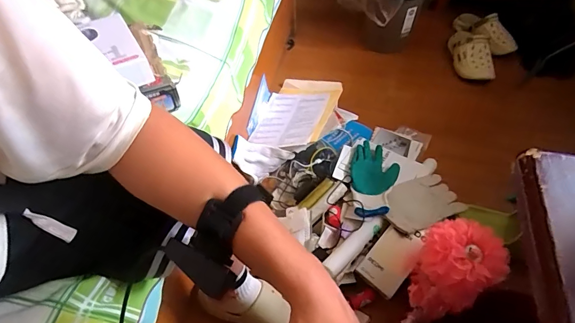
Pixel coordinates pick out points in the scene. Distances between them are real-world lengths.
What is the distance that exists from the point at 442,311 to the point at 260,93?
813 mm

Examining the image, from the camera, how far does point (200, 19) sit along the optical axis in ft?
2.718

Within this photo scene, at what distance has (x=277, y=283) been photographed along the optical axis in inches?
12.61

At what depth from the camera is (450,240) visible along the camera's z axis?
0.653 meters

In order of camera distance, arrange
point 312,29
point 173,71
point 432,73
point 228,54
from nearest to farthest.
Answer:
point 173,71, point 228,54, point 432,73, point 312,29

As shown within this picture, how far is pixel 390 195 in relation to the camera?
0.892 m

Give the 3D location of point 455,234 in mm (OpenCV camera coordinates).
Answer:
(309, 135, 657)

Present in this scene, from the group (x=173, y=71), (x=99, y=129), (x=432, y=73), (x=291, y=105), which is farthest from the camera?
(x=432, y=73)

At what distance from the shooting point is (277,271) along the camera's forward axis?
31.1 cm

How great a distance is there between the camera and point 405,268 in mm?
803

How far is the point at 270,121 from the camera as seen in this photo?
116.0 centimetres

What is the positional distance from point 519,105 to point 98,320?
1358 millimetres

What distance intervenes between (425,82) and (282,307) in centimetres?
96.3

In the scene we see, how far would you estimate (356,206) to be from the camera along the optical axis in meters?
0.884

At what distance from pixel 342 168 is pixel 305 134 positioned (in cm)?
16.2

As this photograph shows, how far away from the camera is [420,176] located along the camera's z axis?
3.108 ft

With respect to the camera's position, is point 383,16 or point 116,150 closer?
point 116,150

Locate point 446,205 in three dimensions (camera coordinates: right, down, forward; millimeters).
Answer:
(395, 109, 891)

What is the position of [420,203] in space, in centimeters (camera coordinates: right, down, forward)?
(32.5, 10.2, 87.4)

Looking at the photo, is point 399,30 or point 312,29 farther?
point 312,29

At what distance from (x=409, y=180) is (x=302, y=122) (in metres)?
0.370

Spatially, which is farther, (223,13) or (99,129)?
(223,13)

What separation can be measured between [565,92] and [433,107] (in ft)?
1.471
